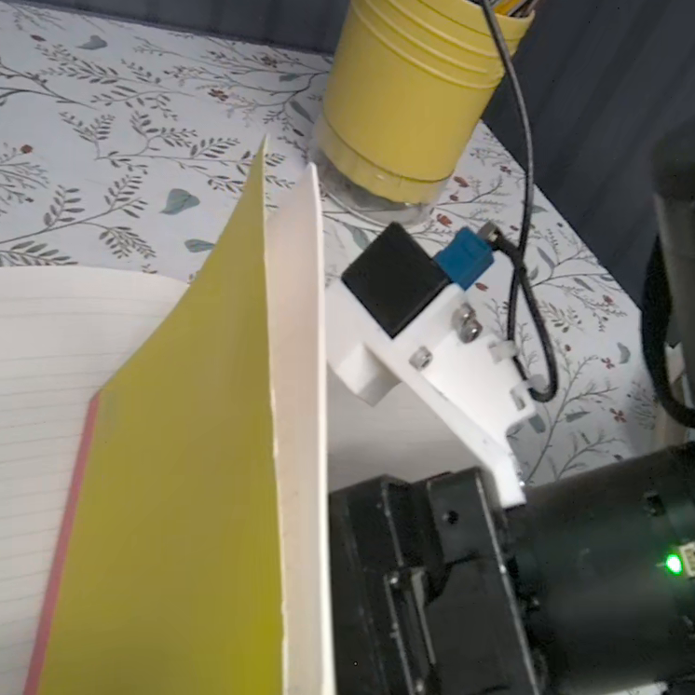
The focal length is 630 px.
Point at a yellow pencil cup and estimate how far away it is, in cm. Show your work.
Position in the image: (415, 78)
Edges: (334, 60), (486, 102)
Span in pixels = √((486 − 334)² + (102 − 60)²) = 158 px
Actual span ≈ 10.8 cm
Distance from the camera = focal length × actual span / span in pixels = 630 × 10.8 / 158 = 43.1 cm
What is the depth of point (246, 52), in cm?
55.3
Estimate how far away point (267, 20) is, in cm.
60.7
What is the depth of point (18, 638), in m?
0.227
